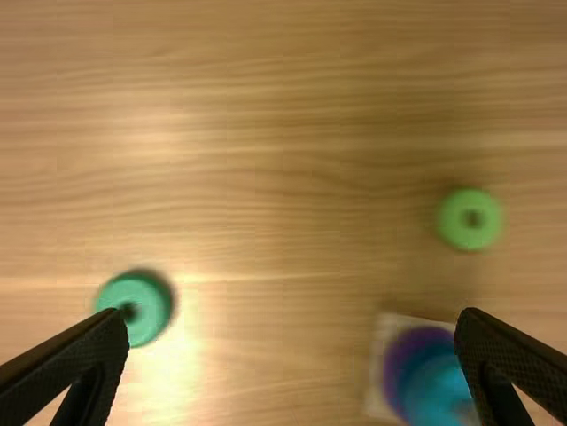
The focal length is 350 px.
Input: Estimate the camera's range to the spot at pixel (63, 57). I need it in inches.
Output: About 11.2 inches.
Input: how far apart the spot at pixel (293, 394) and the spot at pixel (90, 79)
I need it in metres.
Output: About 0.312 metres.
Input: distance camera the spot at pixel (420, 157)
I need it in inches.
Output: About 11.9 inches.
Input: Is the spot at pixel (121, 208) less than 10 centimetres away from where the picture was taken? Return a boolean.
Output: False
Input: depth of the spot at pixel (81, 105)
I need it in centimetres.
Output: About 28.5 centimetres.
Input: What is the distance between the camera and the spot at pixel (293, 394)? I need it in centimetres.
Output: About 28.8 centimetres.
